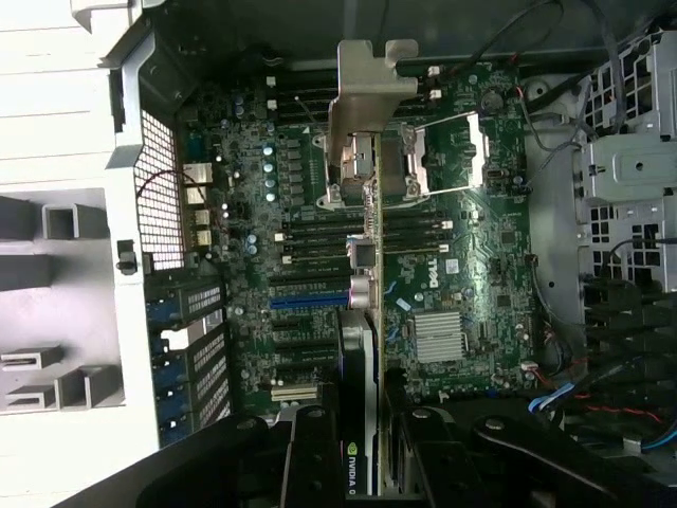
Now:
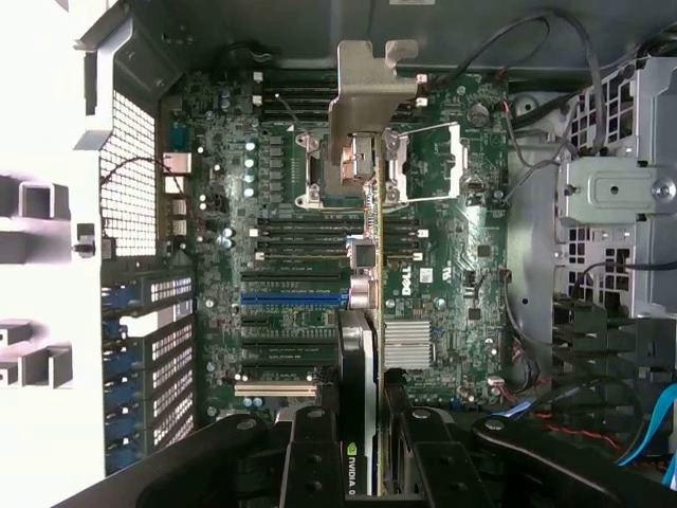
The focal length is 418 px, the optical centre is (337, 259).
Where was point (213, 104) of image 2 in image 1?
[226, 112]
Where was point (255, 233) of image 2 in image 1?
[280, 237]
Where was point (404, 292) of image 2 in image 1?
[432, 285]
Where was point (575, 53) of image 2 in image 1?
[587, 33]
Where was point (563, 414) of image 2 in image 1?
[602, 393]
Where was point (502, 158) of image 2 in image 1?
[519, 143]
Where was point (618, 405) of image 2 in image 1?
[659, 380]
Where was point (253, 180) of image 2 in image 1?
[273, 185]
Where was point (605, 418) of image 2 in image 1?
[647, 394]
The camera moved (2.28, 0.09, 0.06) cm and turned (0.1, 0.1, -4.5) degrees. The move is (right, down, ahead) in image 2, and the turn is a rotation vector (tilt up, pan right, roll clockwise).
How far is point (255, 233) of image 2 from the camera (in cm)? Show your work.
Match in image 1: (280, 237)
Lens distortion: small
Without the rotation = (280, 237) rotated by (-0.1, -0.1, 4.5) degrees = (281, 233)
Parallax in x = 281 − 255 = 26 px
Pixels from centre = 281 − 337 = -56 px
Depth = (focal length × move right − pixels from centre × move ahead) ÷ parallax = (418 × 2.28 − (-56) × 0.06) ÷ 26 = (953.04 − (-3.36)) ÷ 26 = 956.4 ÷ 26 = 36.8 cm
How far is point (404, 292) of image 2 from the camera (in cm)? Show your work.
Match in image 1: (432, 285)
Lens distortion: small
Without the rotation = (432, 285) rotated by (-0.1, -0.1, 4.5) degrees = (429, 293)
Parallax in x = 429 − 404 = 25 px
Pixels from centre = 429 − 337 = 92 px
Depth = (focal length × move right − pixels from centre × move ahead) ÷ parallax = (418 × 2.28 − 92 × 0.06) ÷ 25 = (953.04 − 5.52) ÷ 25 = 947.52 ÷ 25 = 37.9 cm
